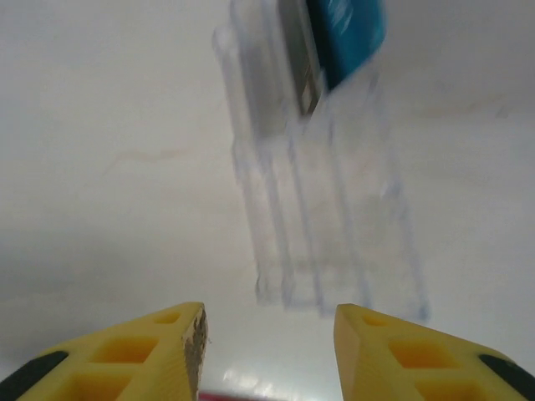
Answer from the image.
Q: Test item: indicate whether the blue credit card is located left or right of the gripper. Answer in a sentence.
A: Measured against the claw, the blue credit card lies right.
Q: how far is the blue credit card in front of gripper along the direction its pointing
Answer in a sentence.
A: Counting only the direction the gripper points, the blue credit card is ahead of the jaw tips by 3.7 inches.
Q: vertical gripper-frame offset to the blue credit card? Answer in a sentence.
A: From the hand camera's perspective, the blue credit card is offset from the gripper centerline by 3.0 inches up.
